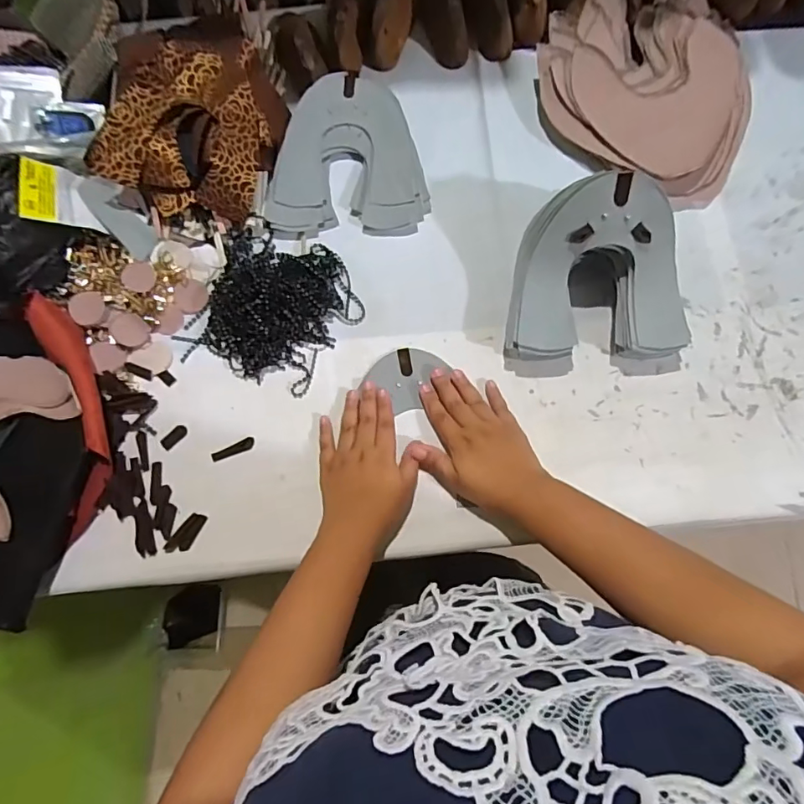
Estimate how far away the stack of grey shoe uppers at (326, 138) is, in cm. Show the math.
Endpoints: (265, 205), (430, 205)
Real span ≈ 18.8 cm
Apparent span = 430 - 265 = 165 px
Focal length ≈ 500 px
Distance from the camera = focal length * real span / apparent span = 500 * 18.8 / 165 = 57.0 cm
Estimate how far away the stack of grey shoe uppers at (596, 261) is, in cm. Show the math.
Endpoints: (628, 172), (629, 376)
Real span ≈ 19.0 cm
Apparent span = sqrt((629 - 628)^2 + (376 - 172)^2) = 204 px
Distance from the camera = focal length * real span / apparent span = 500 * 19.0 / 204 = 46.6 cm
